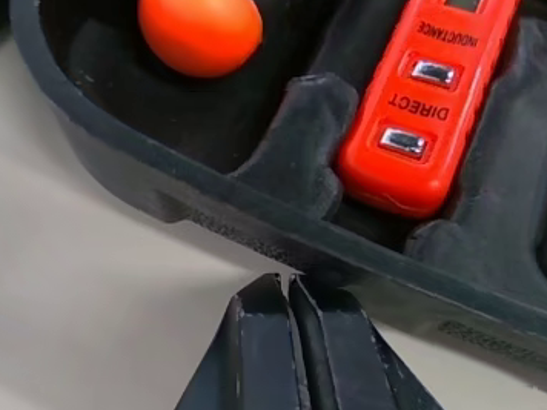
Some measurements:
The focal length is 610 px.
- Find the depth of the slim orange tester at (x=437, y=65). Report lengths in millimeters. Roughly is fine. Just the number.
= 109
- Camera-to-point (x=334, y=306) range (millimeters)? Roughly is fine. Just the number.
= 80
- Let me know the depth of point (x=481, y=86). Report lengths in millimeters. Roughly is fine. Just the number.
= 109
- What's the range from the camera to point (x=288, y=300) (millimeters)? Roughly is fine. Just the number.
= 86
